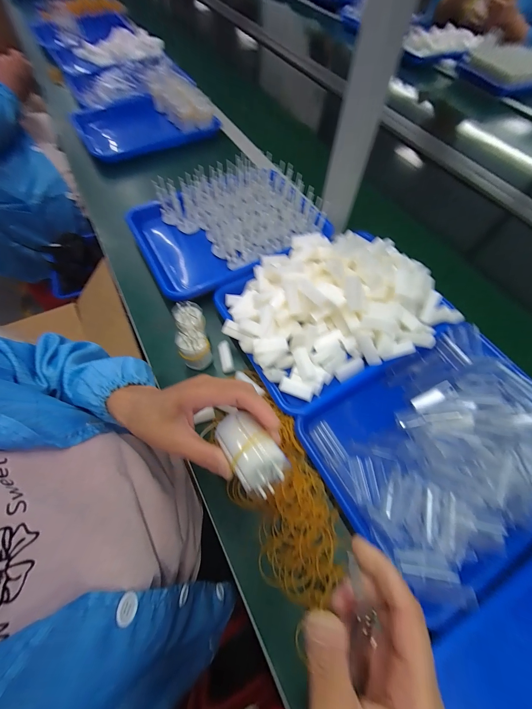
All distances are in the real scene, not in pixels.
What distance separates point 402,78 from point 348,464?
146.7cm

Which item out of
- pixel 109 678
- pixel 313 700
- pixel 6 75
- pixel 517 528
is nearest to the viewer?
pixel 313 700

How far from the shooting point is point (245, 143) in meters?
0.693

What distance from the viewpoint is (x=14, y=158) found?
0.824 meters

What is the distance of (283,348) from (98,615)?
29.6 cm

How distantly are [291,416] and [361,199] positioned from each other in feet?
3.620

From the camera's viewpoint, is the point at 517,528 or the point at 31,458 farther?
the point at 517,528

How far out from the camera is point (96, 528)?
22.1 cm

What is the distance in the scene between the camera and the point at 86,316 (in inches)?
28.52

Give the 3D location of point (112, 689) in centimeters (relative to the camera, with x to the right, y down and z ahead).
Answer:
(-11.2, 24.4, 19.6)

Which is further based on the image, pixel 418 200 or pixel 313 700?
pixel 418 200

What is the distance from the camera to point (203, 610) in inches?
14.48

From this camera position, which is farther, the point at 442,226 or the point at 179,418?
the point at 442,226

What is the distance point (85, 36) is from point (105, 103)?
0.431 meters

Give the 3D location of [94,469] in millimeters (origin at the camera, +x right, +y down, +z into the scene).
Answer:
(-161, 108, 252)

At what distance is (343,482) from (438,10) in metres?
1.992

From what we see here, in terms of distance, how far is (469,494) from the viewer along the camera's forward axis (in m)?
0.301

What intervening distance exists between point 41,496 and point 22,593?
56 mm

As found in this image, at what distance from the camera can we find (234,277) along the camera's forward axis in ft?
1.477

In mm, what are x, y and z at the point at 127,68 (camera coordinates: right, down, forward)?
(-437, -904, 849)

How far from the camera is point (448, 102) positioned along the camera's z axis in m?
1.076

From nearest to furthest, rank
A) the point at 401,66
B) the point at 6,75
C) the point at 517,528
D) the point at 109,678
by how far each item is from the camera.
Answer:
the point at 109,678 → the point at 517,528 → the point at 6,75 → the point at 401,66

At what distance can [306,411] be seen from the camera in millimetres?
355
